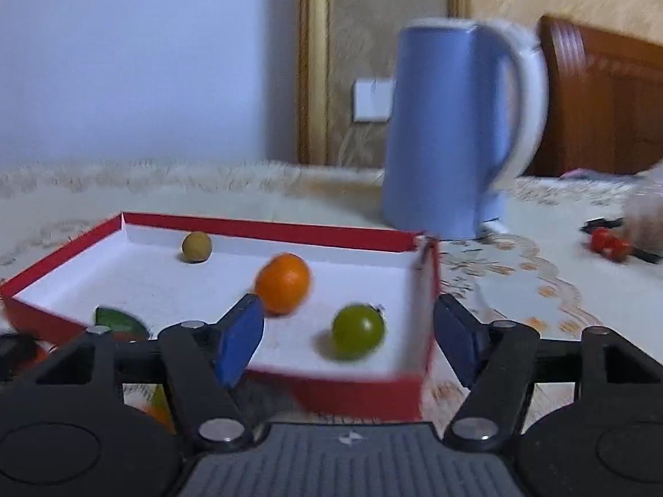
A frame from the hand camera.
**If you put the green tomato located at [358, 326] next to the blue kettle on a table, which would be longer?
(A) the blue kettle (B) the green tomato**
(A)

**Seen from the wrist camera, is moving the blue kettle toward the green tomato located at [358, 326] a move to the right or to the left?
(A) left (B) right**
(A)

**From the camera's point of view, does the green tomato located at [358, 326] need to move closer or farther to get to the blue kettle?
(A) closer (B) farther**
(B)

